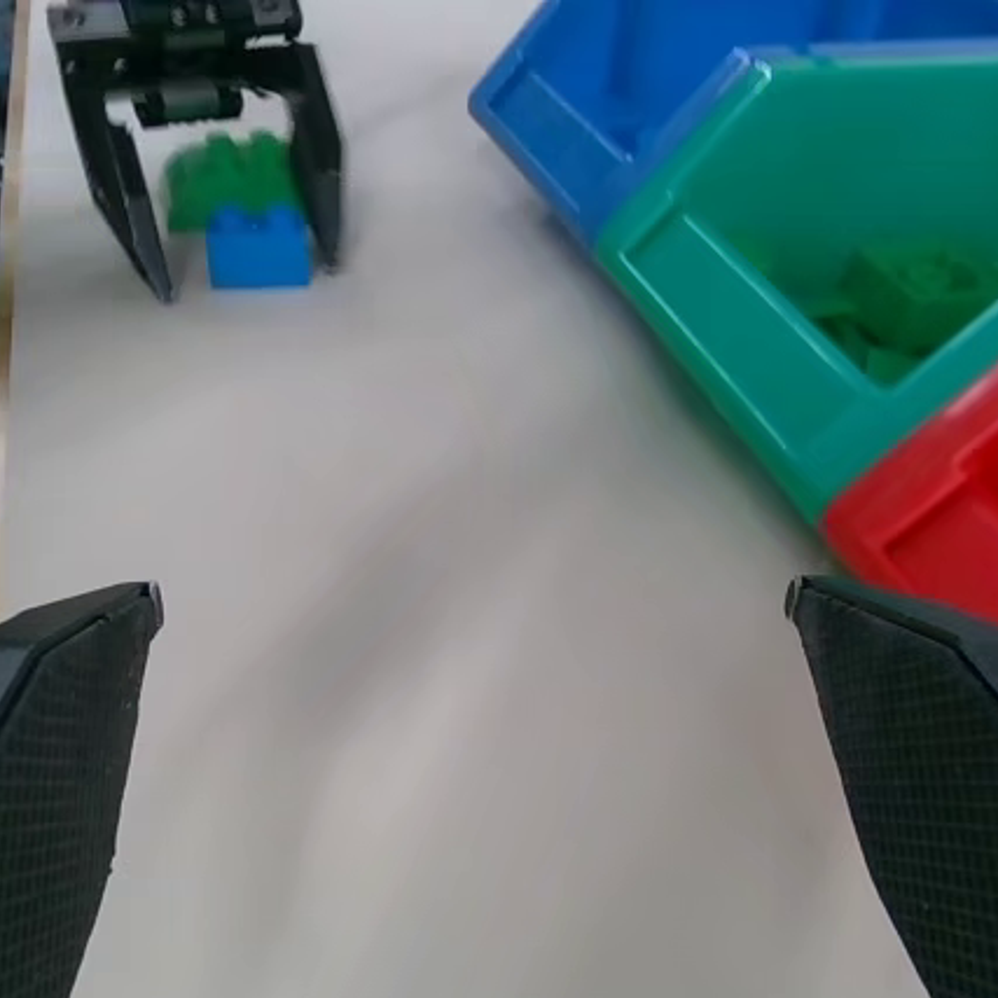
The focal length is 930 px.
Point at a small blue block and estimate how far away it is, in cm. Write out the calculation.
Pixel: (258, 251)
Edges: (206, 247), (309, 247)
Apparent size = 309 - 206 = 103 px
Actual size: about 3.2 cm
Distance = focal length * actual size / apparent size = 930 * 3.2 / 103 = 28.9 cm
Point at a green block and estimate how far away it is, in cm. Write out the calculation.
Pixel: (218, 174)
Edges: (169, 193), (286, 161)
Apparent size = sqrt((286 - 169)^2 + (193 - 161)^2) = 121 px
Actual size: about 4.2 cm
Distance = focal length * actual size / apparent size = 930 * 4.2 / 121 = 32.3 cm
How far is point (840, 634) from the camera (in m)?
0.092
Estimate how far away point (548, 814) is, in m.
0.173
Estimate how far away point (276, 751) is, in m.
0.182
